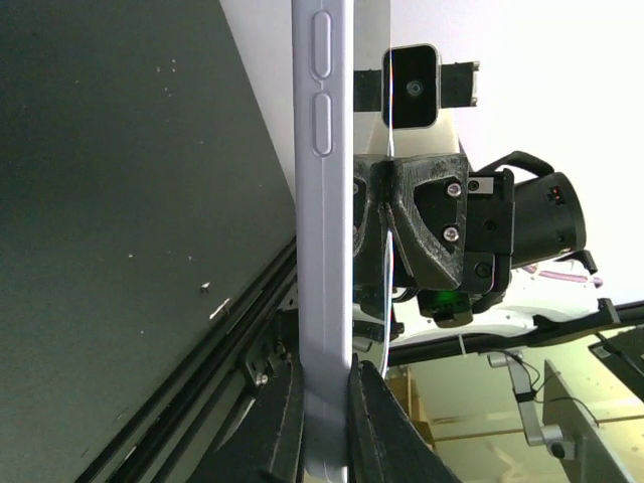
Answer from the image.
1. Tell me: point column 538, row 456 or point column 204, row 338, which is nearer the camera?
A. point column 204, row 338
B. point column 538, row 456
A
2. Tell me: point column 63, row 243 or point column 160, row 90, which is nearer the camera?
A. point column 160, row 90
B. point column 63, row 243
B
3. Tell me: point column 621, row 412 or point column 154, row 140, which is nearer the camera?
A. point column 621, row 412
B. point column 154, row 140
B
